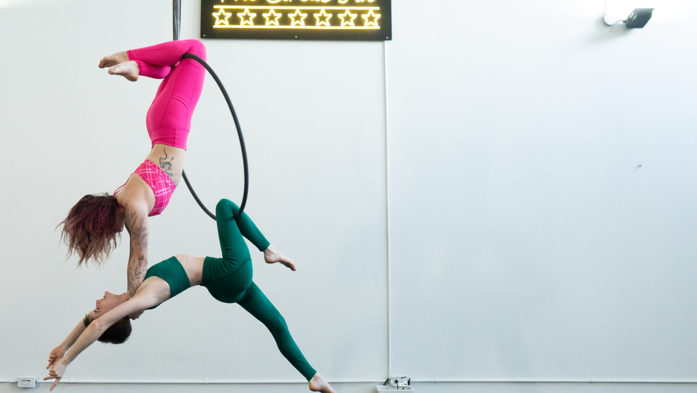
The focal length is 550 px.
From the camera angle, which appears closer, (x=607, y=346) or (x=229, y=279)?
(x=229, y=279)

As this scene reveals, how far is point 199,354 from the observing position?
443 centimetres

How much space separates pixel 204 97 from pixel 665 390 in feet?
15.4

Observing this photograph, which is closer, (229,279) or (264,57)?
(229,279)

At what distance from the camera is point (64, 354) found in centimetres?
243

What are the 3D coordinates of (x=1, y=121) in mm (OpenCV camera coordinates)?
(-2939, -631, 4537)

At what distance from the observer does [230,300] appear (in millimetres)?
2755

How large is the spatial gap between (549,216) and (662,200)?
40.9 inches

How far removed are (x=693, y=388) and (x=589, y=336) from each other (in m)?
0.99

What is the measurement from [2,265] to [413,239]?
3.44 m

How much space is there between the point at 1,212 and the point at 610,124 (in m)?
5.30

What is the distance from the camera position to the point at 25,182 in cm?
450

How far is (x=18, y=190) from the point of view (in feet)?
14.7

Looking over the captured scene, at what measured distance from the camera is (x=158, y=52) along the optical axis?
2.68 metres

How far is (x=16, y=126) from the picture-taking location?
4537mm

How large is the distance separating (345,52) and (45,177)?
2763 millimetres

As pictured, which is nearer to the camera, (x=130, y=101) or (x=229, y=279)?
(x=229, y=279)

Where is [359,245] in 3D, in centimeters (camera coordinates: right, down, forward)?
(9, 42, 464)

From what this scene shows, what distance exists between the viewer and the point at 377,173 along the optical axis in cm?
472

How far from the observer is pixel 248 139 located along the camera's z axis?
15.3 ft

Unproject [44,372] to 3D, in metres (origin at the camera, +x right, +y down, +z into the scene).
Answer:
(-2.47, 1.43, 4.34)
